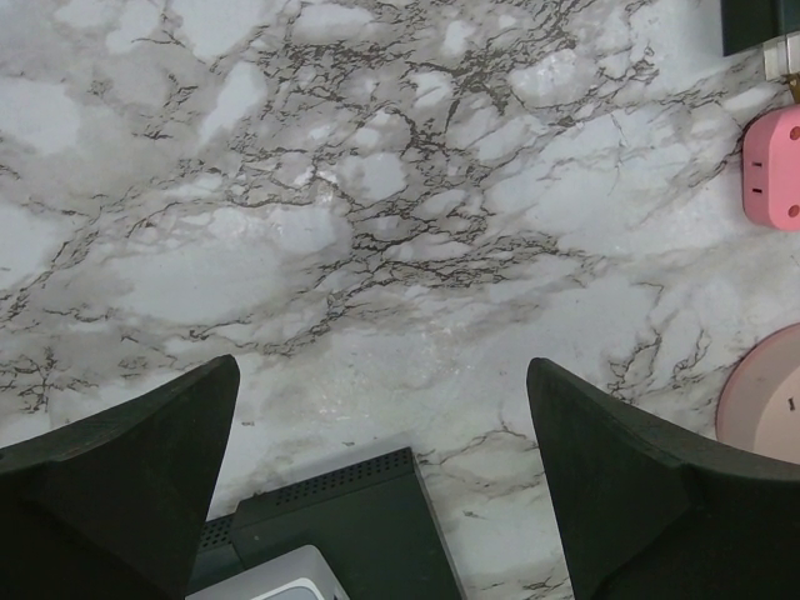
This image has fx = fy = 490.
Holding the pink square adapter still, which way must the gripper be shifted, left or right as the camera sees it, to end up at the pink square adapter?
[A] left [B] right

[B]

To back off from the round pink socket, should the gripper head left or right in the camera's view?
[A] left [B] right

[A]

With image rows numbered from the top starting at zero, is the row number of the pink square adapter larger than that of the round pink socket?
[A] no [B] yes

[A]

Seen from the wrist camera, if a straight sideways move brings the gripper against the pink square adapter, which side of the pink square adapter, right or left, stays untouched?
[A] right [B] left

[A]

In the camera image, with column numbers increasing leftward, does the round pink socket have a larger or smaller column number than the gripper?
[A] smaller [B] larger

[A]

